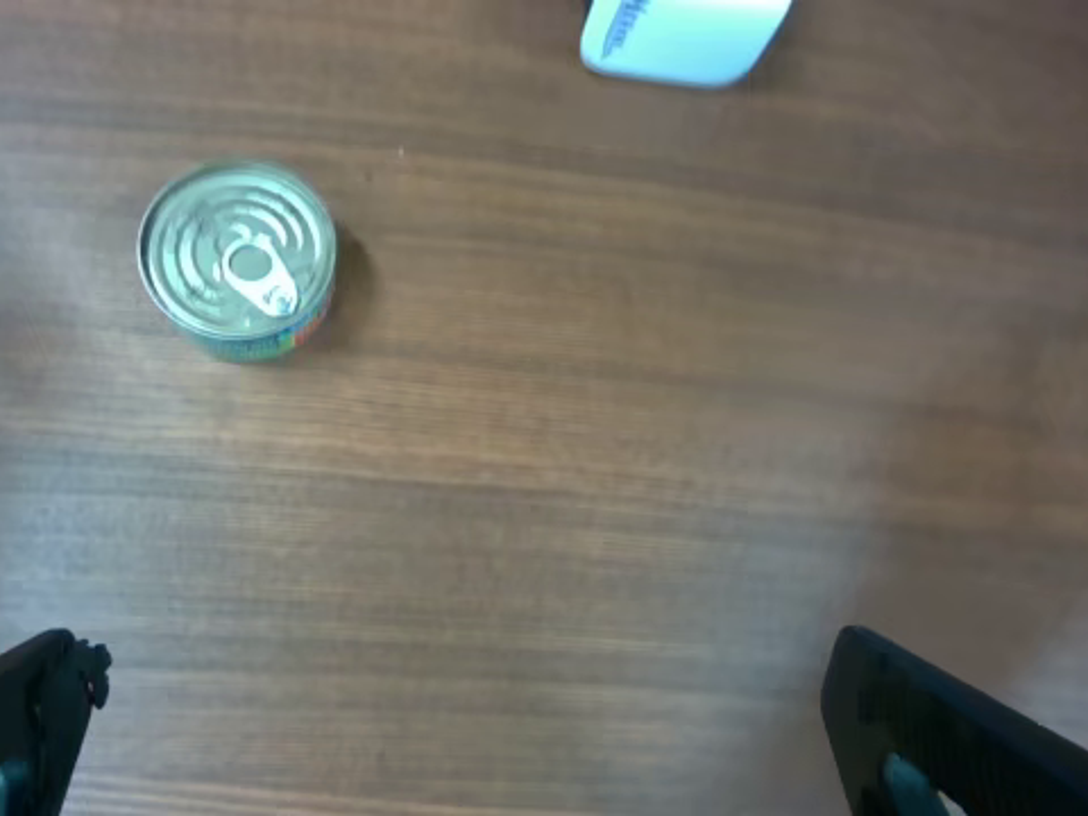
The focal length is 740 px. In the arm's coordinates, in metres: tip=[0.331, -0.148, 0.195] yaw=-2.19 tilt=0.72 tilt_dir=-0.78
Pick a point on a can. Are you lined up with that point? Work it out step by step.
Can: pixel (239, 230)
Where the gripper would land, going straight down: (379, 622)
Gap right in the image ≈ -0.062 m
Gap up in the image ≈ 0.149 m
Image right, in the arm's axes = (cos(yaw), sin(yaw)) = (cos(-2.19), sin(-2.19)) = (-0.580, -0.814)
Image up, in the arm's axes = (-sin(yaw), cos(yaw)) = (0.814, -0.580)
Move = gap right × image right + gap up × image up = -0.062 × (-0.580, -0.814) + 0.149 × (0.814, -0.580) = (0.157, -0.036) m
Target = tip + move = (0.331, -0.148) + (0.157, -0.036) = (0.488, -0.184) m
Length of the move = √(0.157² + (-0.036)²) = 0.161 m
Lined up (within 0.02 m)? 0.161 ≥ 0.02, so no
